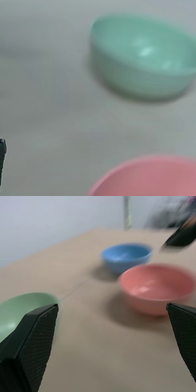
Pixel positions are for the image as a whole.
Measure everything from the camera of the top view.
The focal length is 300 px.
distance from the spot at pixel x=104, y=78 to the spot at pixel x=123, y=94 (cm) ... 2.7
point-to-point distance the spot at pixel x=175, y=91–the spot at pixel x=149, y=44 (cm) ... 8.2
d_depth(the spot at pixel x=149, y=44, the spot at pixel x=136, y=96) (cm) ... 5.7
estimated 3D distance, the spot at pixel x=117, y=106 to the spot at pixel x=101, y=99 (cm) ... 1.7
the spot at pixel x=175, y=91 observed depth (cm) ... 31.6
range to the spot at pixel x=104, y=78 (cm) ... 32.5
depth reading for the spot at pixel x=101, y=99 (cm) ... 30.3
